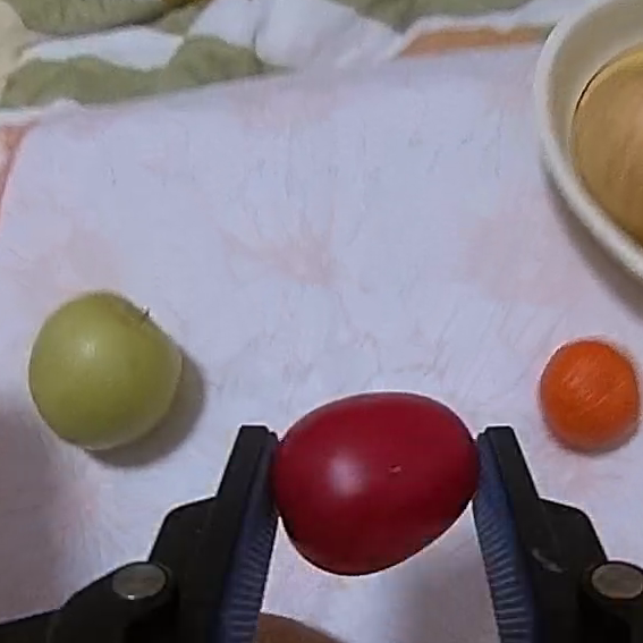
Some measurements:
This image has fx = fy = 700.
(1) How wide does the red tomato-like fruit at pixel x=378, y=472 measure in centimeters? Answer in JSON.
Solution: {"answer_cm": 3.4}
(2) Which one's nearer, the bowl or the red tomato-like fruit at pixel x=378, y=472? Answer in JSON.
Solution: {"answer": "red tomato-like fruit"}
